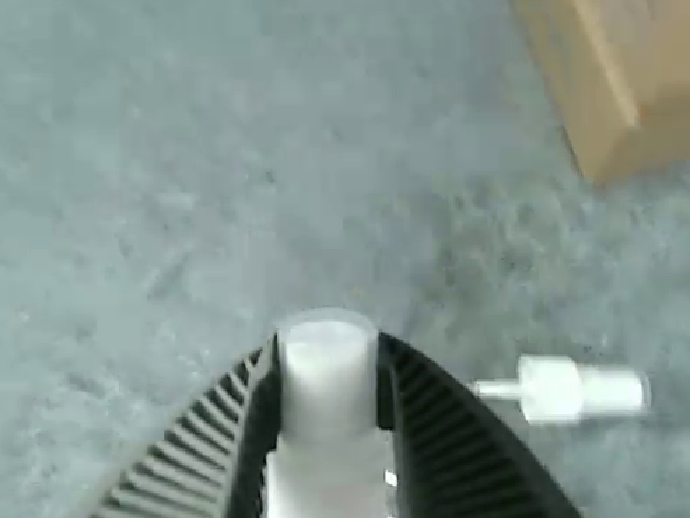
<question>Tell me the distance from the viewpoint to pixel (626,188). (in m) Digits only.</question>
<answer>0.236</answer>
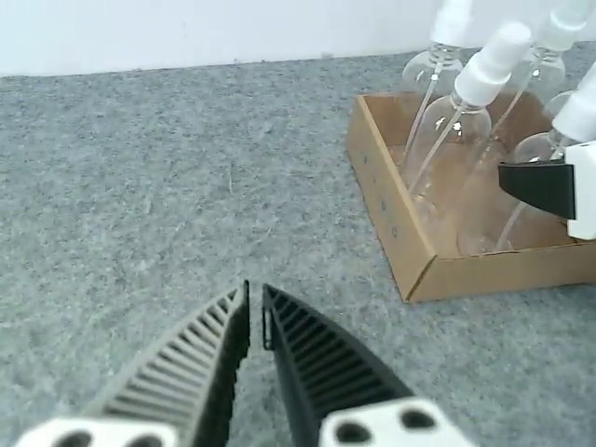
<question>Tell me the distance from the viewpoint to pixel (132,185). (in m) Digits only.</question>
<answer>0.322</answer>
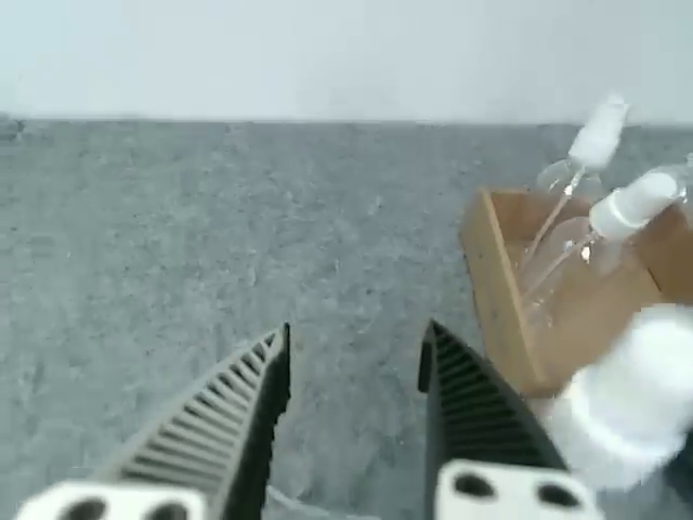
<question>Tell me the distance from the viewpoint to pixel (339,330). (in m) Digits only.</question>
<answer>0.296</answer>
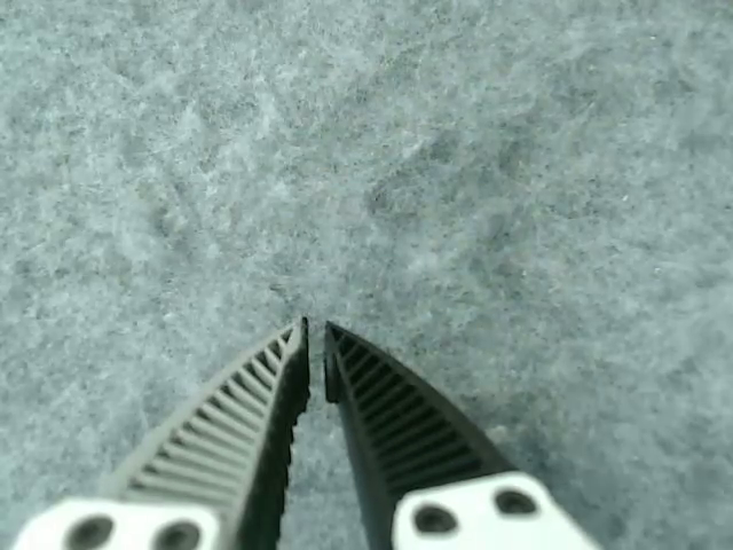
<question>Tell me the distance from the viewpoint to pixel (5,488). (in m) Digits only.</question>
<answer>0.136</answer>
